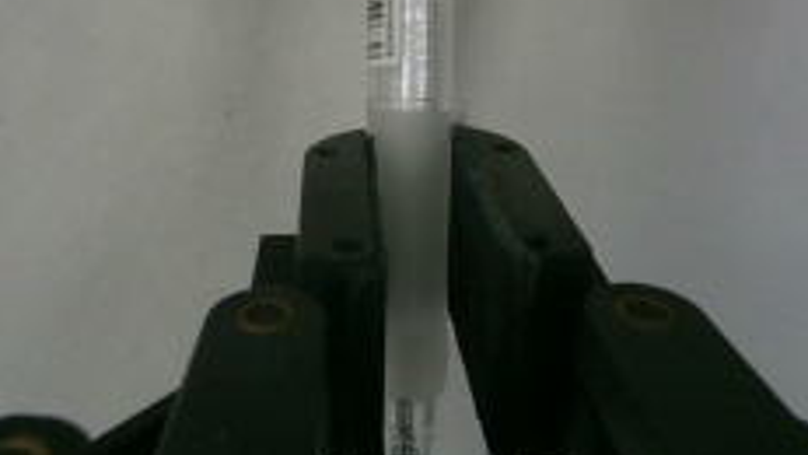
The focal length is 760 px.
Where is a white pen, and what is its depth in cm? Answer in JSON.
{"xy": [410, 103], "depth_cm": 9.0}
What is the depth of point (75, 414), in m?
0.14
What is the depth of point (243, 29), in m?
0.15
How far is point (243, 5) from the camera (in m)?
0.15
